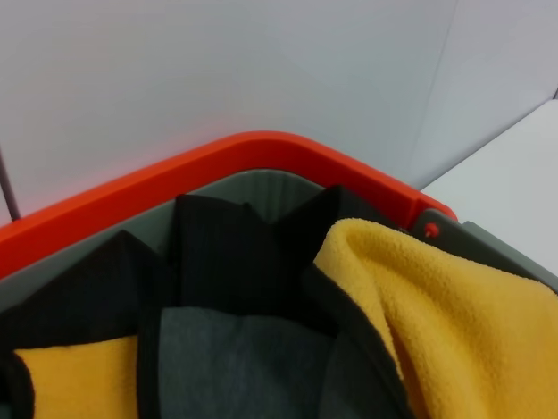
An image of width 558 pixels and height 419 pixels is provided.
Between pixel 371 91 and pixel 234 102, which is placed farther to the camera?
pixel 371 91

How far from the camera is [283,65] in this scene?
345 mm

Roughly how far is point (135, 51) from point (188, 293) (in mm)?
130

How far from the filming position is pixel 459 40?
500mm

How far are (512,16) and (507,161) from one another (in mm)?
191

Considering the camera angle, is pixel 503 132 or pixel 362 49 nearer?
pixel 362 49

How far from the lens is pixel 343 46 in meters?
0.38

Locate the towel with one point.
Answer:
(459,327)

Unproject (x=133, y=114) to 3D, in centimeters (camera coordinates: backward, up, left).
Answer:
(-28.4, 4.9, 7.6)

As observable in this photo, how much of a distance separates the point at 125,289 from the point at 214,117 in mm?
115

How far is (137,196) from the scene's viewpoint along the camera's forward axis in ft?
0.99

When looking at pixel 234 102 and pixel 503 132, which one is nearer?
pixel 234 102

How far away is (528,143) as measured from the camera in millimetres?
715

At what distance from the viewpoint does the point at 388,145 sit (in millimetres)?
515

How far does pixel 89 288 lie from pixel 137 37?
12.4 centimetres

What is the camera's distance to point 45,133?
0.26 m

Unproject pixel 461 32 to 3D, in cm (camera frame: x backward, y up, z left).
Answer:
(-49.3, 15.8, -16.3)

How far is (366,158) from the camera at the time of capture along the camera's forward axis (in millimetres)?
498
